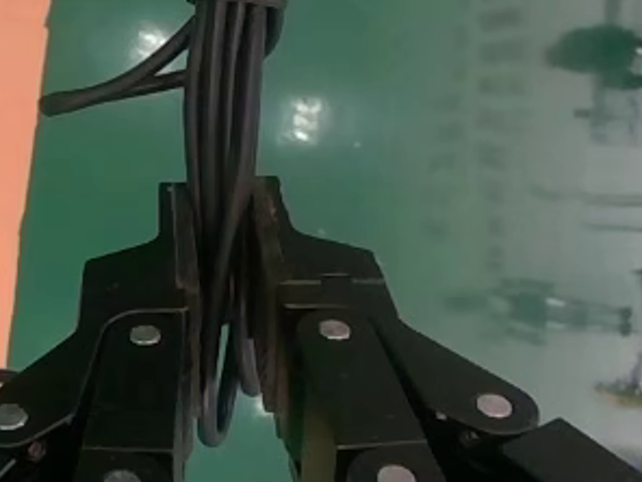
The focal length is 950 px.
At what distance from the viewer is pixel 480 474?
102mm

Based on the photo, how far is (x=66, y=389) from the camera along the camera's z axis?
104 millimetres

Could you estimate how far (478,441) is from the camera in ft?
0.336

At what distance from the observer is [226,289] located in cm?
14.4

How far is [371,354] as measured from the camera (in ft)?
0.365

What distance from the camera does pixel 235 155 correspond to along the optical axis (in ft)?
0.456

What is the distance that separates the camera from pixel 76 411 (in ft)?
0.331

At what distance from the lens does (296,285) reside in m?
0.126

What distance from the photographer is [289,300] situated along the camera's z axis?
0.122m
